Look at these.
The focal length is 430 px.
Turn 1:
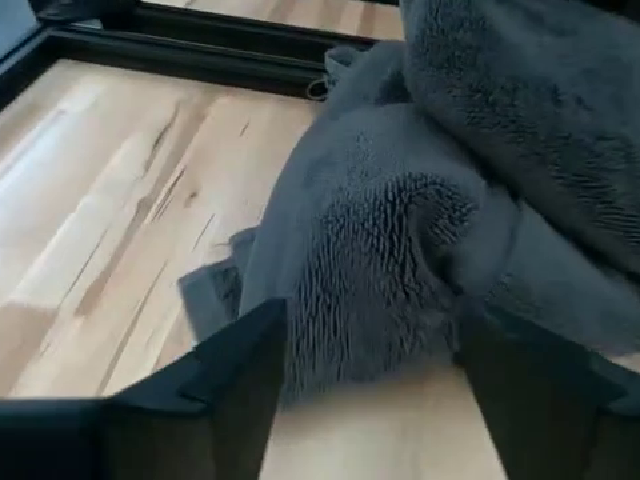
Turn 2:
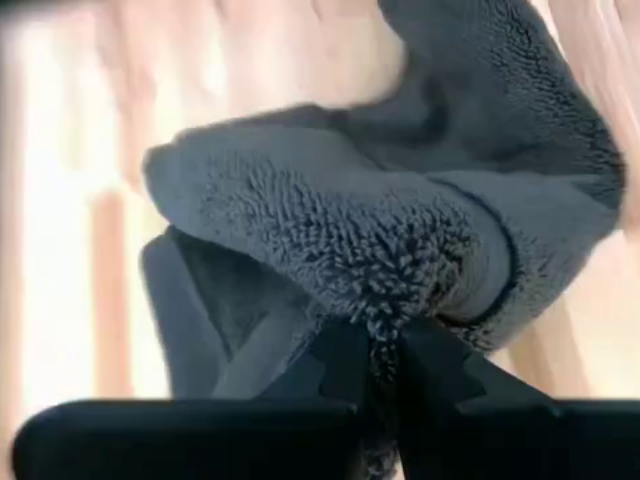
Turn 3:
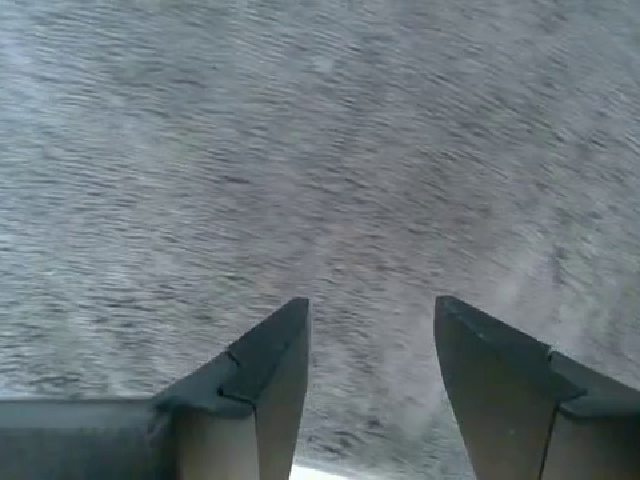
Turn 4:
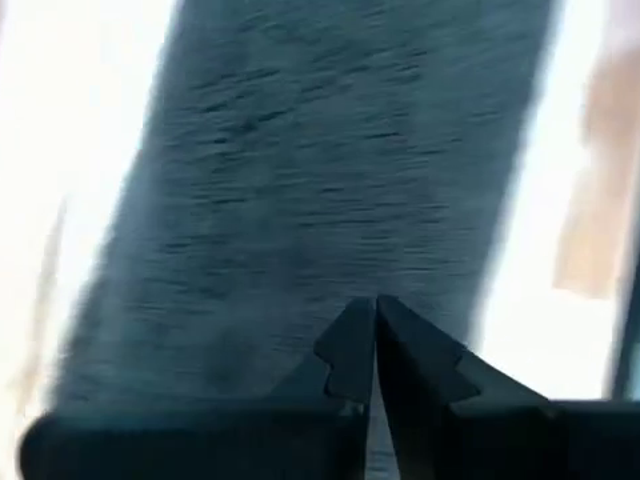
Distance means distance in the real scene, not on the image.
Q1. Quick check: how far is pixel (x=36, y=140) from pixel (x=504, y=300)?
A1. 0.235 m

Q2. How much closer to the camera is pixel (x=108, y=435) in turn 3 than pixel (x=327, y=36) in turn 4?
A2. 0.173 m

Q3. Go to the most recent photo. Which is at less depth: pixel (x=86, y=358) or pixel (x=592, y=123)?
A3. pixel (x=86, y=358)

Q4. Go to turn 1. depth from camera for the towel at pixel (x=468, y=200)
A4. 0.157 m

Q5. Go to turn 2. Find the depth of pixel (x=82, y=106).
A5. 0.439 m

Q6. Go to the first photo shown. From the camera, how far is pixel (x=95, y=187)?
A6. 0.324 m

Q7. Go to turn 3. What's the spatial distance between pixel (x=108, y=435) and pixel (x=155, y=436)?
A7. 0.004 m

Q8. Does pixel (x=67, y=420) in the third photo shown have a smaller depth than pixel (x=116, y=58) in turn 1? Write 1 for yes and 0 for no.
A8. 1

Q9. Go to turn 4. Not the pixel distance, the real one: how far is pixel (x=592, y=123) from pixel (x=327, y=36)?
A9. 0.162 m

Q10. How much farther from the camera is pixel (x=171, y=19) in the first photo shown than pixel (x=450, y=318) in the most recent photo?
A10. 0.264 m

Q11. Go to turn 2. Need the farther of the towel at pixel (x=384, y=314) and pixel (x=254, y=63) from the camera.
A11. pixel (x=254, y=63)

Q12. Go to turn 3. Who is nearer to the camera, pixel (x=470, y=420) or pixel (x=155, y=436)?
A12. pixel (x=155, y=436)

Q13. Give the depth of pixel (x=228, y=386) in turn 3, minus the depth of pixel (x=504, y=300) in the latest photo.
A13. -0.171 m

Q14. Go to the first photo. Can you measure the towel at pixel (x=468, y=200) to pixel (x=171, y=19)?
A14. 0.464 m

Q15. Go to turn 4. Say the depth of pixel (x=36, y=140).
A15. 0.180 m

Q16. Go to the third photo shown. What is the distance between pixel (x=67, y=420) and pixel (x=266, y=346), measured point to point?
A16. 0.041 m

